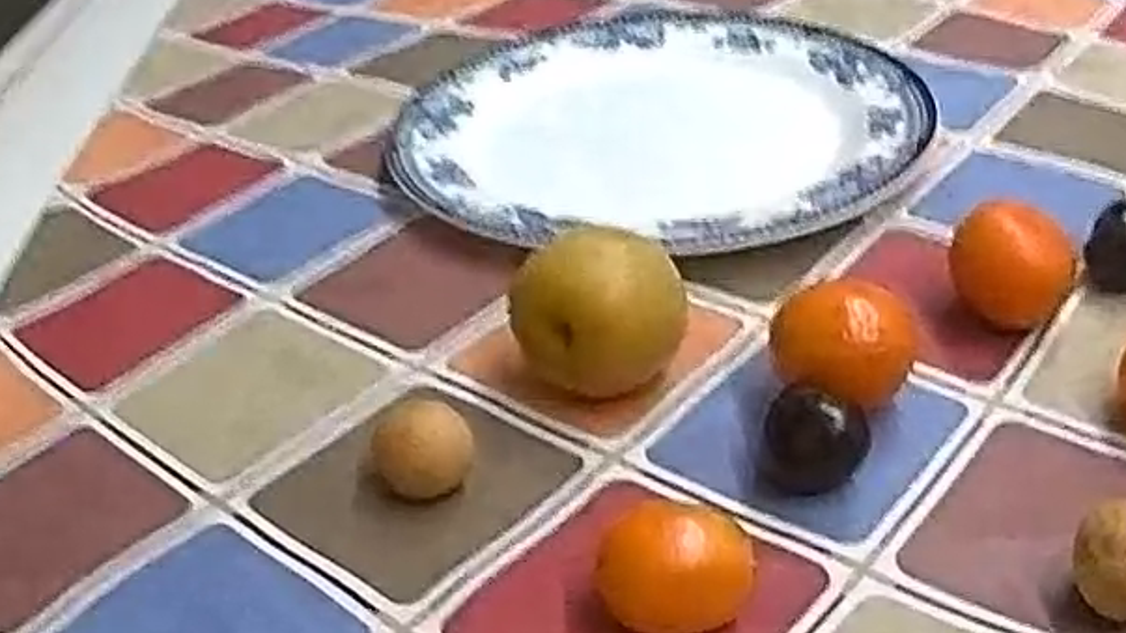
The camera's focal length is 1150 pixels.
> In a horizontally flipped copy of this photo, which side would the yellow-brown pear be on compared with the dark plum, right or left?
Right
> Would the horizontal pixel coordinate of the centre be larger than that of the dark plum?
No
